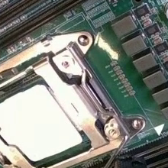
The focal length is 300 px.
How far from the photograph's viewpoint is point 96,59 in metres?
0.150

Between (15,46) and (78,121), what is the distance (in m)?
0.050

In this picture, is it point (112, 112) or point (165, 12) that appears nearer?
point (165, 12)

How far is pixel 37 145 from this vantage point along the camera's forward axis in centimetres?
17.3

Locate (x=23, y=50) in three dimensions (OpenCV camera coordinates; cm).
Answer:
(-3.0, -1.7, 15.2)

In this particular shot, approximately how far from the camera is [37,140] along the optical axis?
171mm

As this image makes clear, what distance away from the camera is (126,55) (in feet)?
0.481

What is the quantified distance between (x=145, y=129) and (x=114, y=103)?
0.078 feet

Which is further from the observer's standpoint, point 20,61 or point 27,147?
point 27,147

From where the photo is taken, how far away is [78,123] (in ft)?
0.526

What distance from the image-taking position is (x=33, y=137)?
0.559 feet

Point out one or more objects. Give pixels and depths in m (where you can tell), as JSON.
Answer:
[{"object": "cpu", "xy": [37, 123], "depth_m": 0.164}, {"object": "thin wire lever", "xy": [111, 159]}]

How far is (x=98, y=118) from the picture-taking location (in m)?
0.160

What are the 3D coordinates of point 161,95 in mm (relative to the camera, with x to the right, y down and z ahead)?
(38, 6, 147)

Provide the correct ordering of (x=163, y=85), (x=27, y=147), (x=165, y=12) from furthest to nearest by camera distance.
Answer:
(x=27, y=147) → (x=163, y=85) → (x=165, y=12)

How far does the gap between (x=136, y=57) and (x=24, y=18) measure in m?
0.056

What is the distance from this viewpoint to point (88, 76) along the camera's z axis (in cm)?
15.0
